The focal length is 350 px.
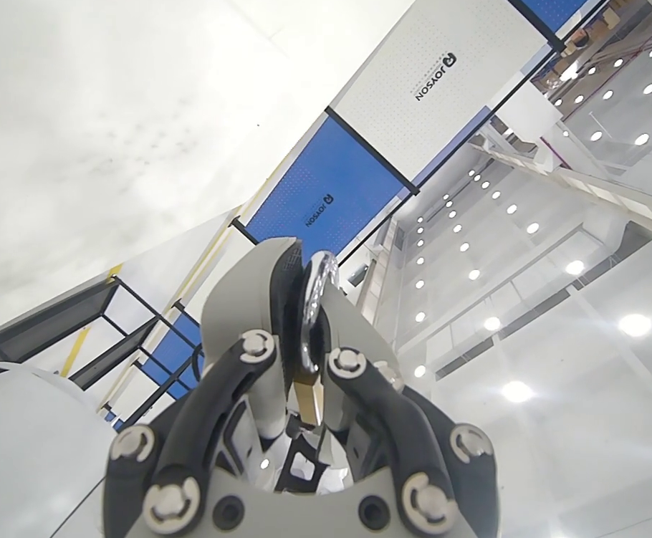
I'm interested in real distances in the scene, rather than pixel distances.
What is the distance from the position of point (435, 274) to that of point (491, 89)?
366.25 inches

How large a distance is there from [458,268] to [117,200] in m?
11.671

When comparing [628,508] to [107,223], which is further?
[628,508]

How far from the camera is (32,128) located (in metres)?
0.157

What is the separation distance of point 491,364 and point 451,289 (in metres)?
2.682

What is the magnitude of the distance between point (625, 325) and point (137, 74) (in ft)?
31.859

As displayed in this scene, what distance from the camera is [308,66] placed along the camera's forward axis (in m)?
0.398

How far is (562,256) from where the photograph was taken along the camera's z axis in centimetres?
919.3

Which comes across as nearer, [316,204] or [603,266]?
[316,204]

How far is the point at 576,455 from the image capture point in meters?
6.637

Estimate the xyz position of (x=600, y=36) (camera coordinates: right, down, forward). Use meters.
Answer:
(8.987, -7.607, 10.974)

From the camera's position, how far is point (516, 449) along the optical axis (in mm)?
7415

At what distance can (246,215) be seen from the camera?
3.797 m

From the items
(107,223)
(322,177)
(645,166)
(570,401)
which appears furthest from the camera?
(645,166)

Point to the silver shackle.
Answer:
(316, 286)

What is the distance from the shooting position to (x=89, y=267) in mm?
335

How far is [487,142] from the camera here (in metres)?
11.329

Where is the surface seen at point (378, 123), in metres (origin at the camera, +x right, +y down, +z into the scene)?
(0.458, -1.267, 3.020)
